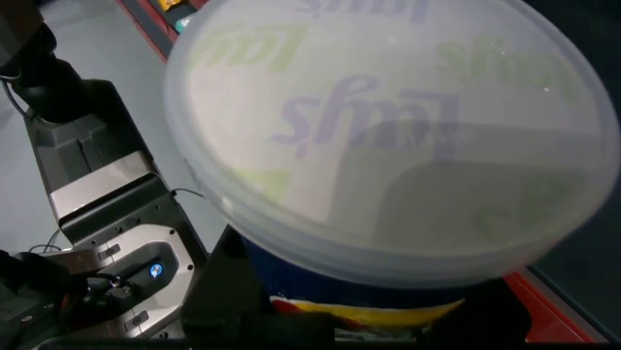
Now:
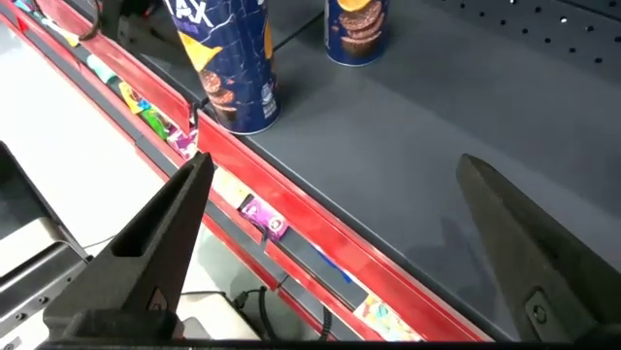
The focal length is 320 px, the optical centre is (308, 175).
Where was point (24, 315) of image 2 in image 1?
[120, 230]
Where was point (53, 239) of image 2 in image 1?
[148, 170]
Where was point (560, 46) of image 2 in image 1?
out of view
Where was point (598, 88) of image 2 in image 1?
out of view
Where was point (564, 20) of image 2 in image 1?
out of view
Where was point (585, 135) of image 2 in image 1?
out of view
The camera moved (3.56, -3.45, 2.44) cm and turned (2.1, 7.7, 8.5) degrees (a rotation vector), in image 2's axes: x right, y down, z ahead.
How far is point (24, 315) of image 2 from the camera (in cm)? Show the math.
Same point in image 1: (120, 230)
Lens distortion: small
Without the rotation = (120, 230) rotated by (-2.1, -7.7, -8.5) degrees = (67, 281)
Shift in x = 67 - 24 = 43 px
Pixels from centre = 67 - 308 = -241 px
Depth = (focal length * move right - pixels from centre * move ahead) / shift = (320 * 3.56 - (-241) * 2.44) / 43 = (1139.2 - (-588.04)) / 43 = 1727.24 / 43 = 40.2 cm
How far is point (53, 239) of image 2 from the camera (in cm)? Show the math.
Same point in image 1: (148, 170)
Lens distortion: small
Without the rotation = (148, 170) rotated by (-2.1, -7.7, -8.5) degrees = (92, 211)
Shift in x = 92 - 53 = 39 px
Pixels from centre = 92 - 308 = -216 px
Depth = (focal length * move right - pixels from centre * move ahead) / shift = (320 * 3.56 - (-216) * 2.44) / 39 = (1139.2 - (-527.04)) / 39 = 1666.24 / 39 = 42.7 cm
